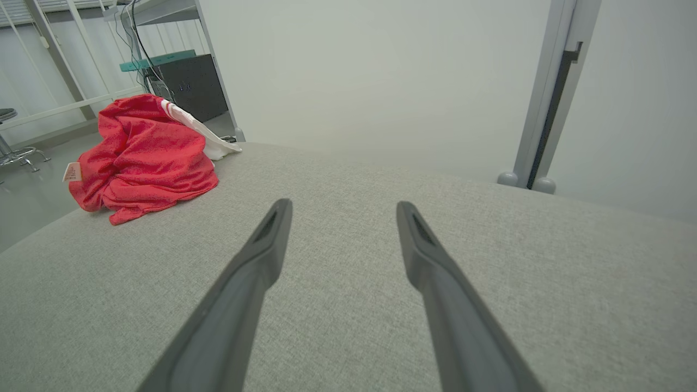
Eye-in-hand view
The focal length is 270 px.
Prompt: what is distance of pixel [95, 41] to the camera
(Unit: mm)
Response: It's about 2124mm away.

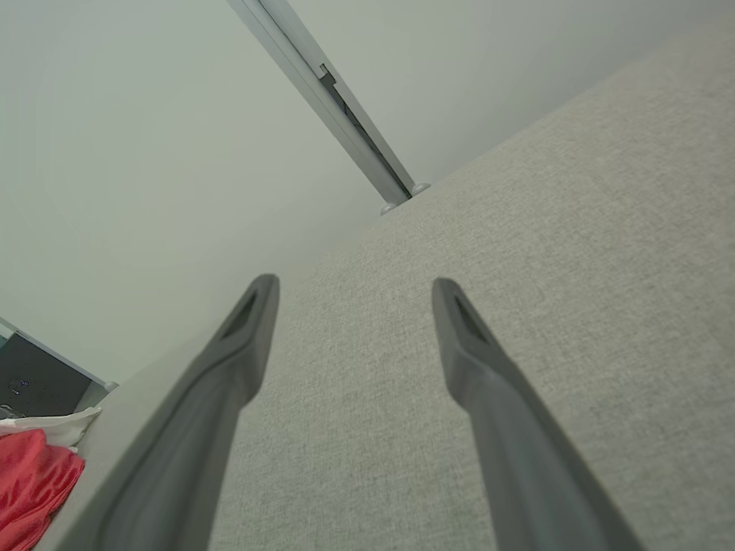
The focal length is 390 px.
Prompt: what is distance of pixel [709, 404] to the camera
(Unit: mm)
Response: It's about 139mm away.

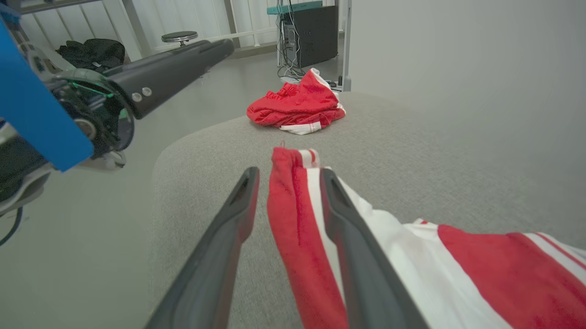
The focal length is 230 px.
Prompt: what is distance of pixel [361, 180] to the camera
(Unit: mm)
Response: It's about 270mm away.

